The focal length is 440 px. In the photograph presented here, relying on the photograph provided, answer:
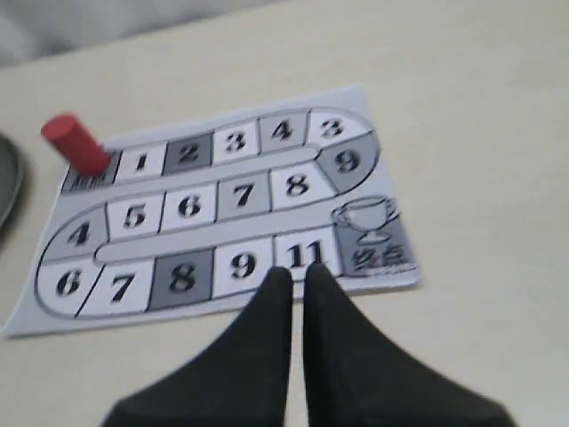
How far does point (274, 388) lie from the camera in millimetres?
72

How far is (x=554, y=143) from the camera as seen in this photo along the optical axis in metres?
0.331

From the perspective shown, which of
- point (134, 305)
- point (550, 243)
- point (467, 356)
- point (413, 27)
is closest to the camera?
point (467, 356)

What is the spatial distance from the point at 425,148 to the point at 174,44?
1.160 ft

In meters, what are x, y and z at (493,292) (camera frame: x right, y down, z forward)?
(0.128, 0.058, 0.268)

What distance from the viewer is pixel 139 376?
281 mm

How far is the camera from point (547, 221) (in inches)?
11.44

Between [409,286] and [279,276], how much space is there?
0.194 metres

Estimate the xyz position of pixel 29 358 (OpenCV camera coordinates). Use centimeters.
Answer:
(-17.5, 11.2, 30.5)

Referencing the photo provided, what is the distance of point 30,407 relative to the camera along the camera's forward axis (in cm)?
28.3

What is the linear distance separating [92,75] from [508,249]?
0.496 meters

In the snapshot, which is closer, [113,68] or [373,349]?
[373,349]

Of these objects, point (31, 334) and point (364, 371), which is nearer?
point (364, 371)

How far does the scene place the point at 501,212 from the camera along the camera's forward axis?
302 mm

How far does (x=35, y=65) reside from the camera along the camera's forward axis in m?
0.593

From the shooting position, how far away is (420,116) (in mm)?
378

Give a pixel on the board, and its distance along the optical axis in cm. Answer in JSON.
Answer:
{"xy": [222, 205], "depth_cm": 35.7}

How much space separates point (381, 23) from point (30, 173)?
1.311ft
